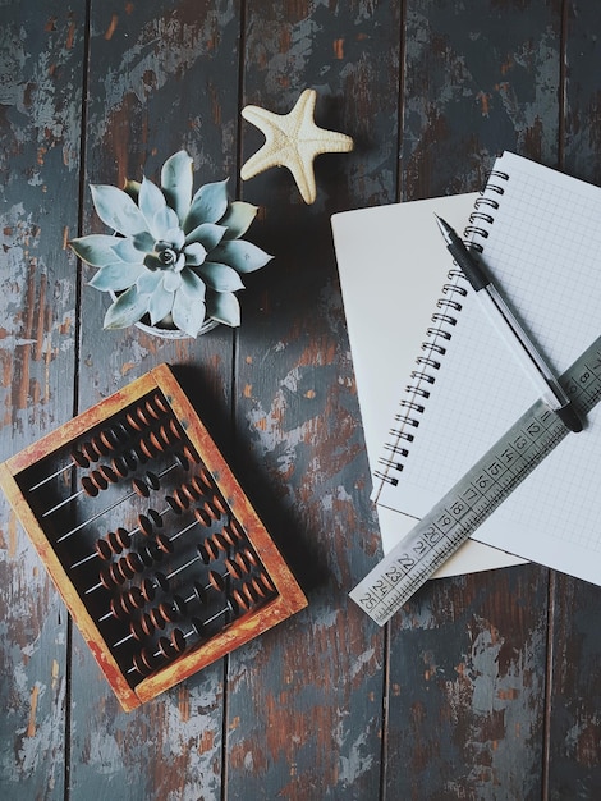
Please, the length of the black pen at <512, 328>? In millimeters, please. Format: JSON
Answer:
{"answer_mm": 138}
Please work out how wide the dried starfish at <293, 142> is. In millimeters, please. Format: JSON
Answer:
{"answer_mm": 61}
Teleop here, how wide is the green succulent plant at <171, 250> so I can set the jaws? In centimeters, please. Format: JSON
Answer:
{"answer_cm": 10.2}
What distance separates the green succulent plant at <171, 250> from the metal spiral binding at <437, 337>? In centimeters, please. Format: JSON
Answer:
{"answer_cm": 15.2}
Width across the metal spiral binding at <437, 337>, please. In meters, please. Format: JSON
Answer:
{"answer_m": 0.012}
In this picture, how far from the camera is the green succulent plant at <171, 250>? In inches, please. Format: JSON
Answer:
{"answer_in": 28.2}
